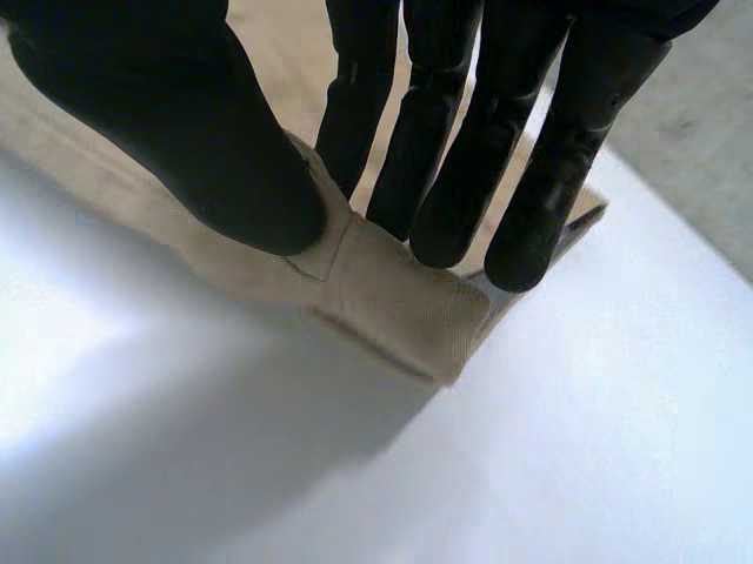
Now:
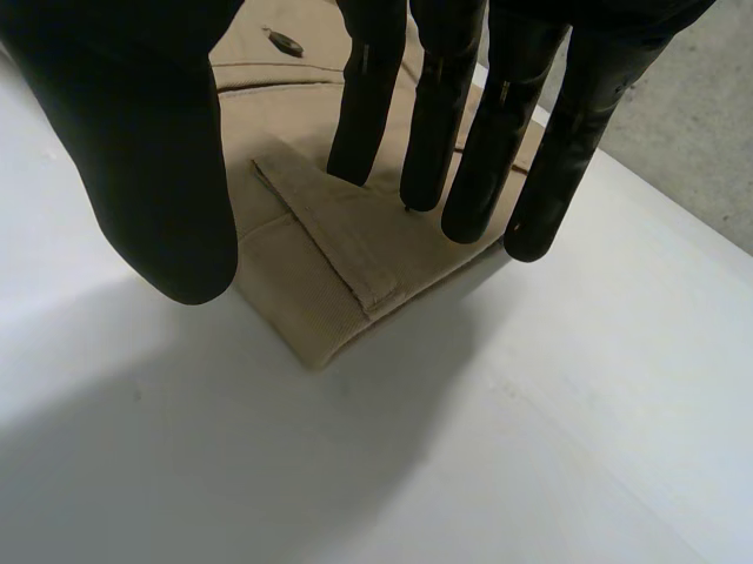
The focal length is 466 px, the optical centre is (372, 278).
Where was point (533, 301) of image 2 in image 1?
[517, 388]
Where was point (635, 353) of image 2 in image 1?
[599, 439]
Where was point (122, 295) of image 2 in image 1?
[197, 398]
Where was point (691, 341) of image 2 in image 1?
[660, 424]
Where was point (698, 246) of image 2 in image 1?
[714, 302]
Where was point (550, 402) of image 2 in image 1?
[506, 489]
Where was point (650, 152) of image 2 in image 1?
[692, 191]
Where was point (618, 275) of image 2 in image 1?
[609, 352]
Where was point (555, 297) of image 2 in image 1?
[539, 383]
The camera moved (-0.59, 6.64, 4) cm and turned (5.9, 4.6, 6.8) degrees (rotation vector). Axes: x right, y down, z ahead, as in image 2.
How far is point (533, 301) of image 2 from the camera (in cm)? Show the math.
Same point in image 1: (517, 388)
Lens distortion: small
Without the rotation = (517, 388) rotated by (-5.9, -4.6, -6.8) degrees = (495, 421)
Disparity in y = 421 − 301 = 120 px
Pixels from centre = 421 − 278 = 143 px
Depth = (focal length × move down − pixels from centre × move ahead) ÷ disparity = (466 × 6.64 − 143 × 4) ÷ 120 = (3094.24 − 572) ÷ 120 = 2522.24 ÷ 120 = 21.0 cm
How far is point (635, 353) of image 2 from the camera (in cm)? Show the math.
Same point in image 1: (599, 439)
Lens distortion: small
Without the rotation = (599, 439) rotated by (-5.9, -4.6, -6.8) degrees = (582, 461)
Disparity in y = 461 − 353 = 108 px
Pixels from centre = 461 − 278 = 183 px
Depth = (focal length × move down − pixels from centre × move ahead) ÷ disparity = (466 × 6.64 − 183 × 4) ÷ 108 = (3094.24 − 732) ÷ 108 = 2362.24 ÷ 108 = 21.9 cm
